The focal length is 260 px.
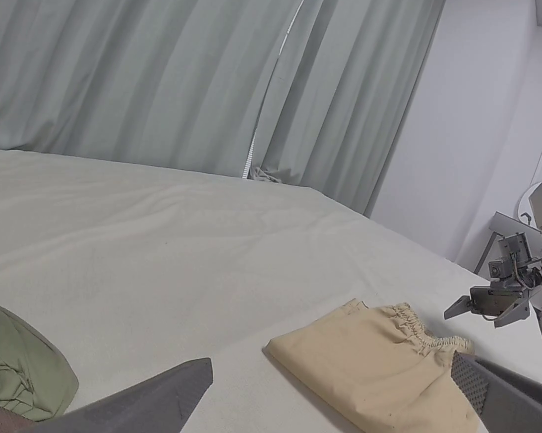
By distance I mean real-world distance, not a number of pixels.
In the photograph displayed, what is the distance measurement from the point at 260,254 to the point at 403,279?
1.289ft

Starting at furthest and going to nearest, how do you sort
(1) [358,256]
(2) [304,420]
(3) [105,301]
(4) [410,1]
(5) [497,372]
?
(4) [410,1], (1) [358,256], (3) [105,301], (2) [304,420], (5) [497,372]

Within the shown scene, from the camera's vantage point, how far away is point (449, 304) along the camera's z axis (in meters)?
0.527

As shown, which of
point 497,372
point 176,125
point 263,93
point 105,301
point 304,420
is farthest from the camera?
point 263,93

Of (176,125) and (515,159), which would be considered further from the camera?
(515,159)

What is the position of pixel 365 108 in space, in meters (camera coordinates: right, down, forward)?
(0.650, -0.791, 1.689)

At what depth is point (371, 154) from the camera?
198.1cm

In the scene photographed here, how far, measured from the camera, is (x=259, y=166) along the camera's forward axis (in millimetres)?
1479

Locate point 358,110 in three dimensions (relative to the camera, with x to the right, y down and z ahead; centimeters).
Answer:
(59.8, -77.1, 170.4)

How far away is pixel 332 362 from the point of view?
0.882 ft

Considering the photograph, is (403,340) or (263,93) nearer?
(403,340)

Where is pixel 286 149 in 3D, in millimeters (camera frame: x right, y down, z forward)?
(82, -389, 1488)

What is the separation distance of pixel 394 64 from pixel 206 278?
2.037 m

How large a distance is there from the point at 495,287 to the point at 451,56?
7.724 feet

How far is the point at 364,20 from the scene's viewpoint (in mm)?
1353

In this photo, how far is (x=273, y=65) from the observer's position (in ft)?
3.988

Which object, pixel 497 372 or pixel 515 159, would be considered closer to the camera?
pixel 497 372

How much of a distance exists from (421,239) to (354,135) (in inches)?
42.03

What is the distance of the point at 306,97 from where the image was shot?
1383 mm

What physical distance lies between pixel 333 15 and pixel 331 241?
4.181 feet

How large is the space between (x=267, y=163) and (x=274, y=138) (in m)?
0.152

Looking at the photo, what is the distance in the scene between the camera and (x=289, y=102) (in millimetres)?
1389

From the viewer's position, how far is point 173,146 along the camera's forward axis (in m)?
1.147
